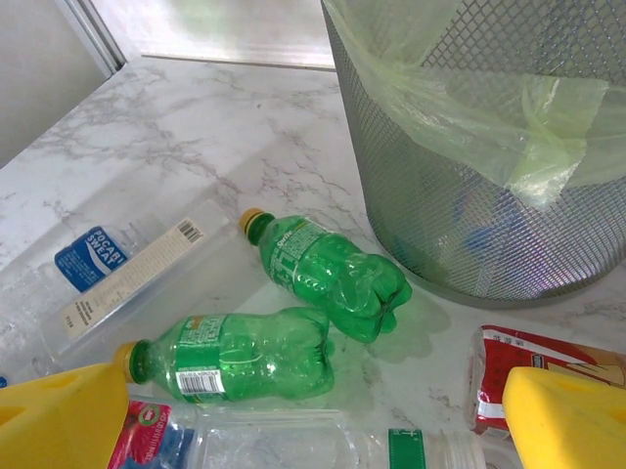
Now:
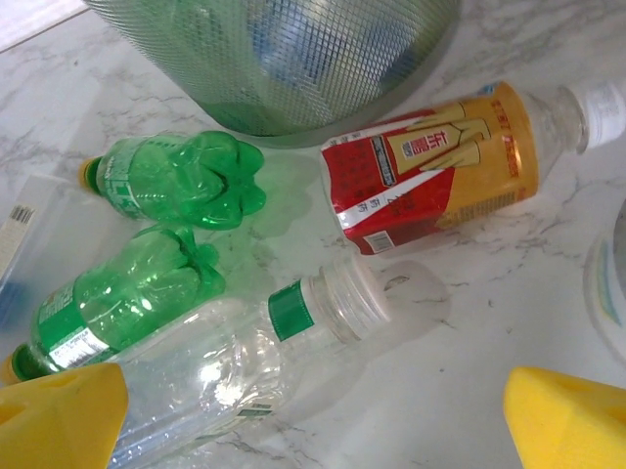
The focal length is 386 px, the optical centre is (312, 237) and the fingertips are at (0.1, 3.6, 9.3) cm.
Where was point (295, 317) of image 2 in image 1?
[413, 464]
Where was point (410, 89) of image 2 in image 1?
[554, 301]
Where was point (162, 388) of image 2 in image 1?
[275, 467]
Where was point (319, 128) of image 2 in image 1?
[467, 295]
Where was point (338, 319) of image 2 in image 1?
out of view
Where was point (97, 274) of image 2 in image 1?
[246, 327]
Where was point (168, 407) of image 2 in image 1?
out of view
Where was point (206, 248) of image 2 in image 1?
[330, 344]
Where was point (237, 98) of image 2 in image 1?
[419, 245]
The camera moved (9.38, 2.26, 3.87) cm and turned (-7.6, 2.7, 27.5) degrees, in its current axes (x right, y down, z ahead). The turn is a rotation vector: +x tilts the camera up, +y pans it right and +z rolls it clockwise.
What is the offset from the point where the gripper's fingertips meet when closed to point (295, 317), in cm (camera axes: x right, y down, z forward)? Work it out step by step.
Same point in image 1: (413, 464)
Lens distortion: small
Without the rotation = (413, 464) rotated by (7.6, -2.7, -27.5) degrees = (464, 337)
Disparity in x = 464 − 295 = 169 px
Pixels from centre = 464 − 312 = 152 px
Depth = (focal length × move right − pixels from centre × move ahead) ÷ disparity = (386 × 9.38 − 152 × 3.87) ÷ 169 = (3620.68 − 588.24) ÷ 169 = 3032.44 ÷ 169 = 17.9 cm
Right of the camera = (x − centre x) × depth ÷ focal length = (295 − 312) × 17.9 ÷ 386 = -0.8 cm
Down from the camera = (y − centre y) × depth ÷ focal length = (317 − 237) × 17.9 ÷ 386 = 3.7 cm
From the fingertips = (right, down, depth) − fingertips = (-0.8, 3.7, 17.9) − (0.1, 3.6, 9.3) = (-0.9, 0.1, 8.6) cm
Would the fingertips close on that exact spot? no
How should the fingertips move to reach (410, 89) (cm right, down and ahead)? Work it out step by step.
Same point in image 1: (554, 301)
Lens distortion: small
Without the rotation = (554, 301) rotated by (7.6, -2.7, -27.5) degrees = (522, 138)
Disparity in x = 522 − 410 = 112 px
Pixels from centre = 522 − 312 = 210 px
Depth = (focal length × move right − pixels from centre × move ahead) ÷ disparity = (386 × 9.38 − 210 × 3.87) ÷ 112 = (3620.68 − 812.7) ÷ 112 = 2807.98 ÷ 112 = 25.1 cm
Right of the camera = (x − centre x) × depth ÷ focal length = (410 − 312) × 25.1 ÷ 386 = 6.4 cm
Down from the camera = (y − centre y) × depth ÷ focal length = (89 − 237) × 25.1 ÷ 386 = -9.6 cm
From the fingertips = (right, down, depth) − fingertips = (6.4, -9.6, 25.1) − (0.1, 3.6, 9.3) = (6.3, -13.2, 15.8) cm
Would the fingertips close on that exact spot? no
